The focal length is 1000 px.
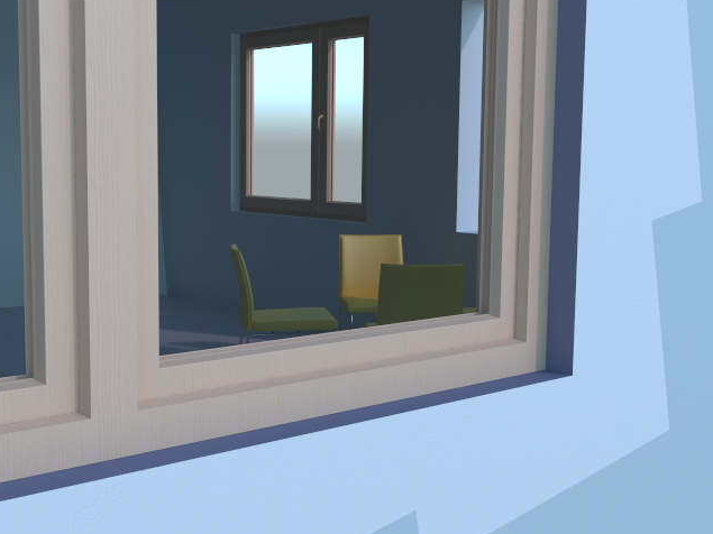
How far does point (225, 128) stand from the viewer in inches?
284

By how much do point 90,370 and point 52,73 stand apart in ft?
1.29

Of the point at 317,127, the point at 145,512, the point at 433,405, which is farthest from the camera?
the point at 317,127

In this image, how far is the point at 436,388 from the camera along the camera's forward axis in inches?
70.1

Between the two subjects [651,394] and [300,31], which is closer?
[651,394]

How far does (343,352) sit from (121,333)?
43cm

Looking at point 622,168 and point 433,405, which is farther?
point 622,168

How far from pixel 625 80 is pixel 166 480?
3.91ft

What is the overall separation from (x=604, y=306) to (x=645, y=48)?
0.52 m

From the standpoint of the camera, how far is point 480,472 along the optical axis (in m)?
1.78

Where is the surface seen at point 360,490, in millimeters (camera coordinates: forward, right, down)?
(1591, 7, 358)

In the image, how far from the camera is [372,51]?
5.97 meters

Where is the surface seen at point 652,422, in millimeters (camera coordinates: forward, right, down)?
(2140, 638, 335)

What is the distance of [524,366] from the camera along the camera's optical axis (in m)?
1.94

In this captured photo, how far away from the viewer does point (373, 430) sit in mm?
1596

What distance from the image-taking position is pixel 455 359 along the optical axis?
1.81 metres

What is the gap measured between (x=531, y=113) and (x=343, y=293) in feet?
11.6

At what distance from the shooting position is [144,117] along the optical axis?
138 cm

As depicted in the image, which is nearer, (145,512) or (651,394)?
(145,512)

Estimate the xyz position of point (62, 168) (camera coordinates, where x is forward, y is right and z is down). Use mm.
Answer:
(1308, -386, -129)

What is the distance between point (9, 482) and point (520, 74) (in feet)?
3.82

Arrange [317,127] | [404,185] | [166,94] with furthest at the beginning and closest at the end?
[166,94] > [317,127] > [404,185]

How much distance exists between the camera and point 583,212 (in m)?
1.91
